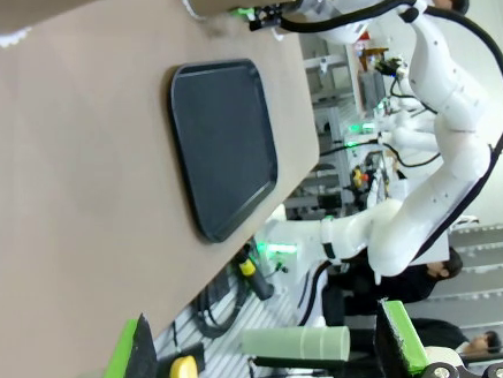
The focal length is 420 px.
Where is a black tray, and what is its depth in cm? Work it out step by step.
Position in the image: (220, 119)
Edge pixels: (208, 63), (241, 221)
Span in the image = sqrt((241 - 208)**2 + (221 - 63)**2) = 161 px
Physical span ~ 26.1 cm
Depth = focal length * physical span / span in the image = 420 * 26.1 / 161 = 68.1 cm
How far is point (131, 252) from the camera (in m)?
0.451
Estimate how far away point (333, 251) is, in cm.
108.2
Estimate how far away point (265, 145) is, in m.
0.839
